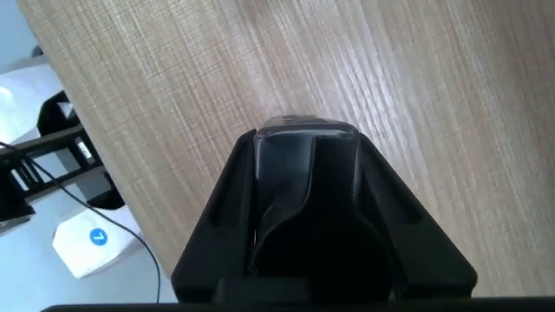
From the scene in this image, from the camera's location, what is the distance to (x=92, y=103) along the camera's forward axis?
0.196 meters

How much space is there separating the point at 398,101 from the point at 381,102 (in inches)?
0.46

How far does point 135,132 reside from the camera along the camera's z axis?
0.198 metres

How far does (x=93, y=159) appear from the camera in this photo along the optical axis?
0.696 m

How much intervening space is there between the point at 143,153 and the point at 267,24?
12.3 cm

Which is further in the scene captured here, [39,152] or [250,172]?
[39,152]

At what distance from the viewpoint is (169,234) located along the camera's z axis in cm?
21.0

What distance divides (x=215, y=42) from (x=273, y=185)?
0.432 feet

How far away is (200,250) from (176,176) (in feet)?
0.459

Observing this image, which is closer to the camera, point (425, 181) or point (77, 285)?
point (425, 181)

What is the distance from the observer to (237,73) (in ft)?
0.623

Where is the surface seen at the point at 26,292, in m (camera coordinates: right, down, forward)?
(-0.887, 0.492, 1.002)

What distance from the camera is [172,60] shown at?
7.45 inches

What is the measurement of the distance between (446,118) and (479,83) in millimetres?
30

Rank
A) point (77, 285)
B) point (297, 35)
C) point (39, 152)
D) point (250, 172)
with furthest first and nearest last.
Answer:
point (77, 285)
point (39, 152)
point (297, 35)
point (250, 172)

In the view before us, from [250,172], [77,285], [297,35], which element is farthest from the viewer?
[77,285]

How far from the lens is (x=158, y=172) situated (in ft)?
0.665

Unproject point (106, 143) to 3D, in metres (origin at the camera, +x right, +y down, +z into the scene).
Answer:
(-0.120, -0.008, 0.200)

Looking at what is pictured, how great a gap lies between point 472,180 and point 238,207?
0.188m

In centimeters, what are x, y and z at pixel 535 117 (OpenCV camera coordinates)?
(17.6, -2.5, 19.0)

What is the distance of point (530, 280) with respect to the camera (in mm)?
210

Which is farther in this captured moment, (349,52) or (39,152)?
(39,152)

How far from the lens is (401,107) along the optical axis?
0.629 ft
